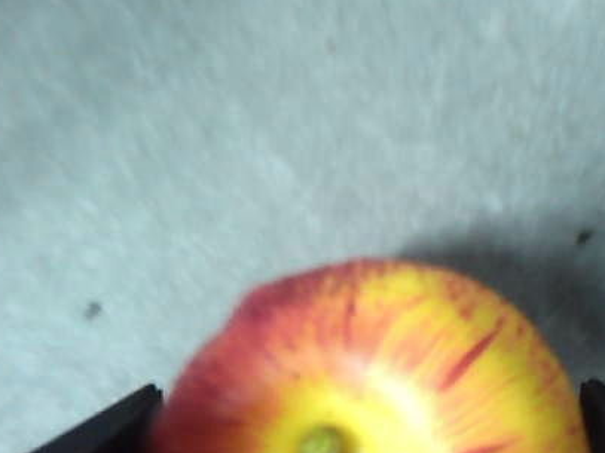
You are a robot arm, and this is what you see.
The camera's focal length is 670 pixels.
How far is the fingertip position from the apple, in millimetres? No need to be exact. Say it as you would aloud.

thirty-three millimetres

